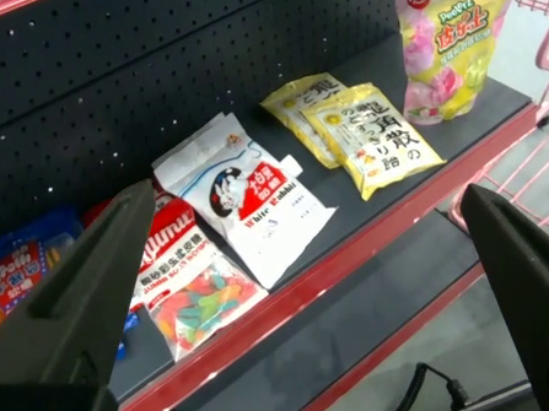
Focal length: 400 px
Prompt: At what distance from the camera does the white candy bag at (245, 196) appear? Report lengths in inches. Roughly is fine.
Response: Depth: 21 inches.

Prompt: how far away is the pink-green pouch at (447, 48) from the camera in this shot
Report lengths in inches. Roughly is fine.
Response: It's about 21 inches away.

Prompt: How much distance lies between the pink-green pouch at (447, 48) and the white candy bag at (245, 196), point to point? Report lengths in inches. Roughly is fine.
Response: My estimate is 13 inches.

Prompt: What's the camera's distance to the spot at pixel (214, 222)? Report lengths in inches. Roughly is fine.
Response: The spot at pixel (214, 222) sits about 20 inches away.

